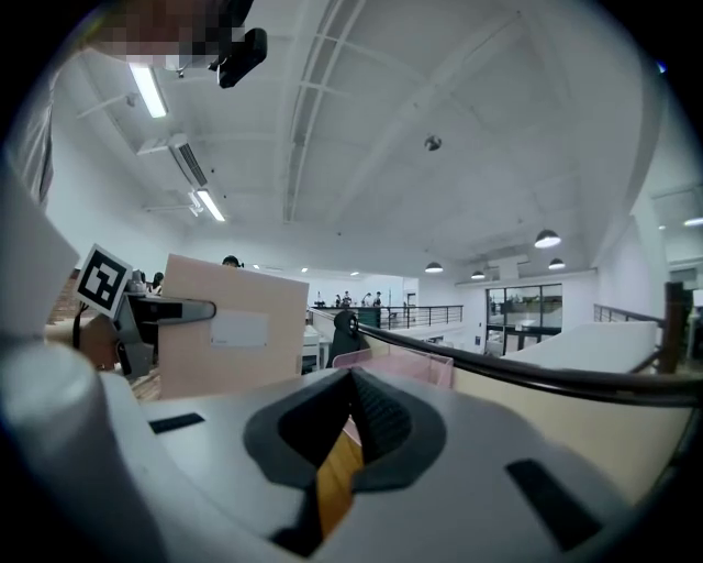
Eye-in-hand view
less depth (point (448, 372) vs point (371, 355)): point (448, 372)
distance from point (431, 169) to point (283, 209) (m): 3.29
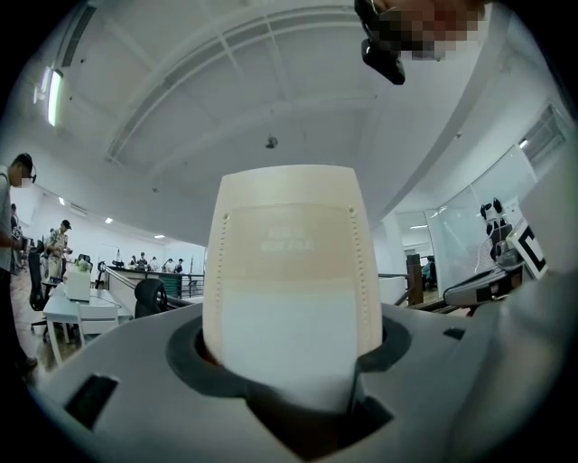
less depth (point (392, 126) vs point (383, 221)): point (392, 126)
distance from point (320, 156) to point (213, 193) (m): 3.31
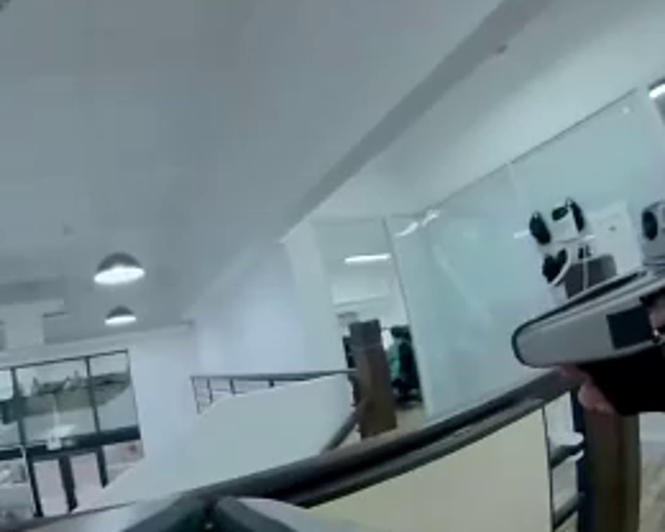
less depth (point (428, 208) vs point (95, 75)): point (95, 75)
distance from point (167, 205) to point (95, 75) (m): 2.47
